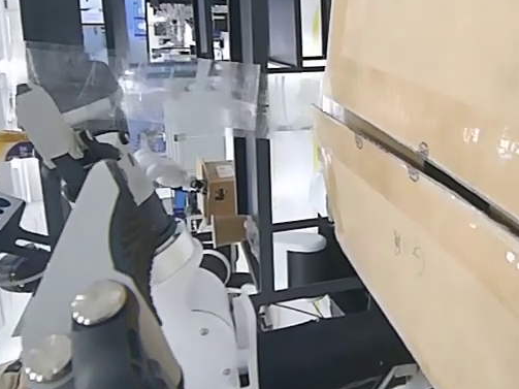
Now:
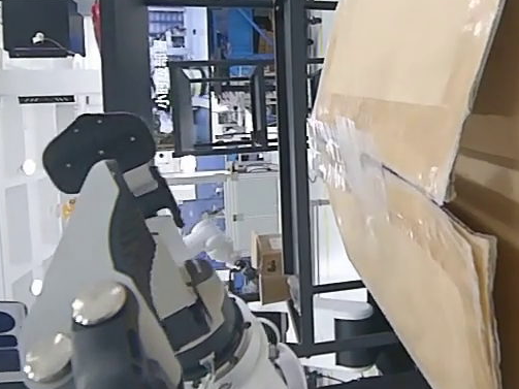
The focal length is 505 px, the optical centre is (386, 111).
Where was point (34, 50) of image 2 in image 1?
out of view
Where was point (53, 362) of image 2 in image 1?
on the gripper
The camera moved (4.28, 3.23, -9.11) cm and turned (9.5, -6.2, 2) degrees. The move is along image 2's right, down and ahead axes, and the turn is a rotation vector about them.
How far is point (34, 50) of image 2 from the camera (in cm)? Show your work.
Match in image 1: out of view, so can't triangulate
Depth ≈ 411.7 cm
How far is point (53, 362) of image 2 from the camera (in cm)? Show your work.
Match in image 1: it moves with the camera, so can't triangulate
Depth ≈ 7.3 cm
